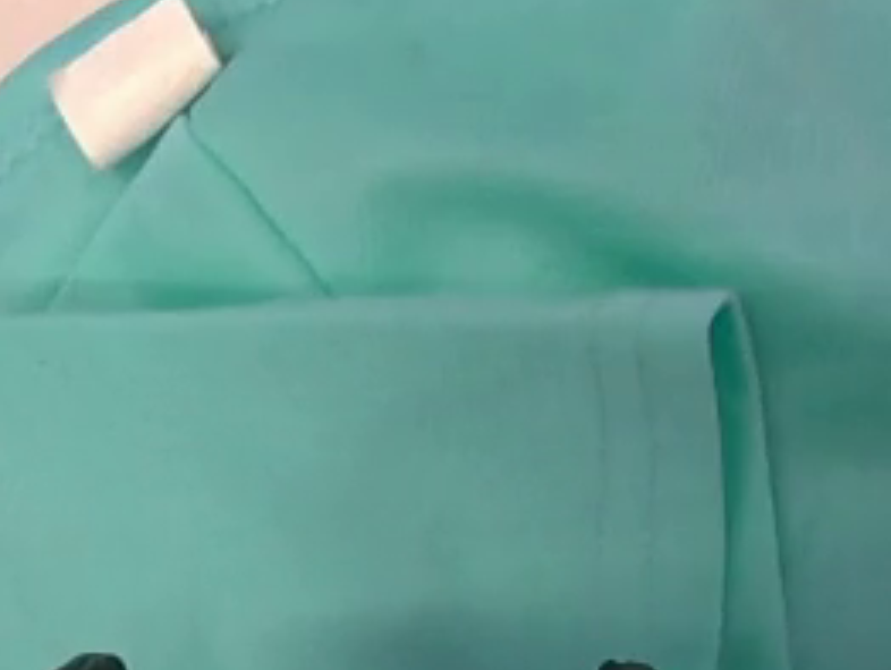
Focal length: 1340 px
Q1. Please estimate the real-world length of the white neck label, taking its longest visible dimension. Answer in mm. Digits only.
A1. 28

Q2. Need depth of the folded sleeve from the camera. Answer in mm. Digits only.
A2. 205

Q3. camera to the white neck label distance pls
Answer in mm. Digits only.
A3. 216

